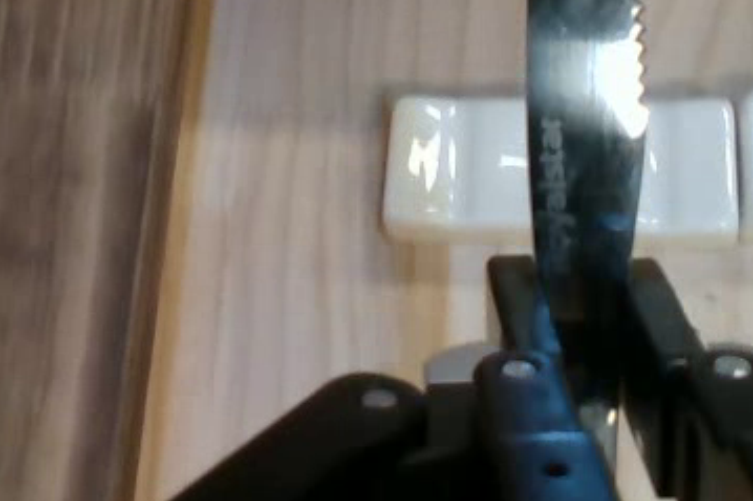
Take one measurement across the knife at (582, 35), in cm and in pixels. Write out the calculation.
Actual size: about 1.5 cm
Endpoints: (527, 35), (640, 35)
Apparent size = 640 - 527 = 113 px
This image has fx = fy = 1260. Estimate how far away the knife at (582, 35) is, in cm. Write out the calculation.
Depth = focal length * actual size / apparent size = 1260 * 1.5 / 113 = 16.7 cm
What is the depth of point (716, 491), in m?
0.122
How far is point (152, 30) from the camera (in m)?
0.320
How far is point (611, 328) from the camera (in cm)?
17.2
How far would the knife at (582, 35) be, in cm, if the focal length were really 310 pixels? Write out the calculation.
Depth = focal length * actual size / apparent size = 310 * 1.5 / 113 = 4.1 cm
